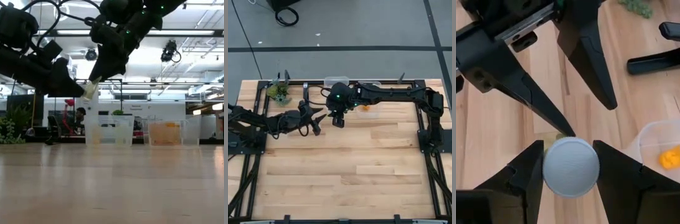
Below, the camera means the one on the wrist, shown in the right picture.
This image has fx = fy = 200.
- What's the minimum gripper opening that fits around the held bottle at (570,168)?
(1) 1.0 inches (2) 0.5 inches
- 1
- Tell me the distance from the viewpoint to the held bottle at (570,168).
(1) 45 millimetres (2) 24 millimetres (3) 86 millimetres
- 3
